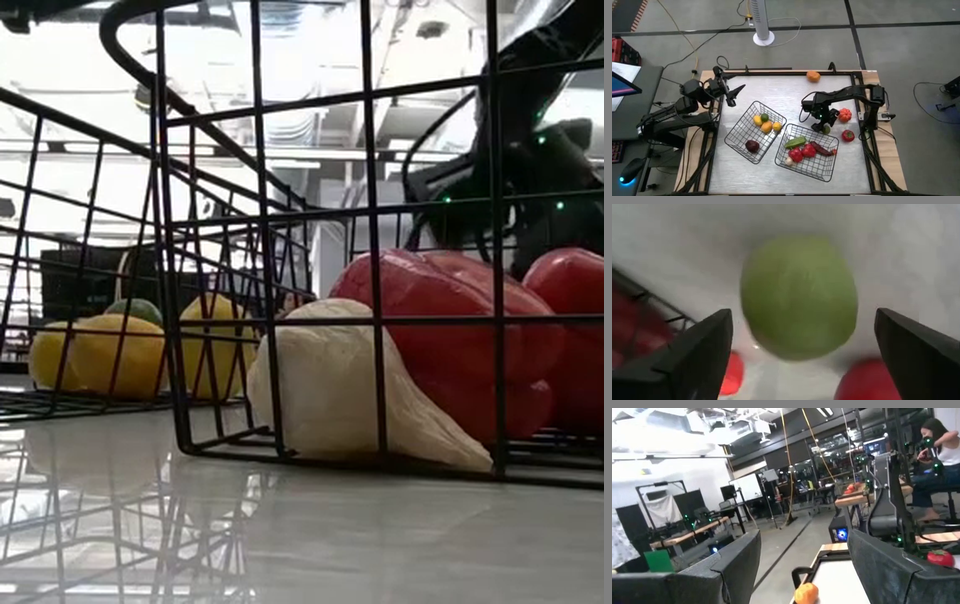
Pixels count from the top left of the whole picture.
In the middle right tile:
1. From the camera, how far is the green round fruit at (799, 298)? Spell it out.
three inches
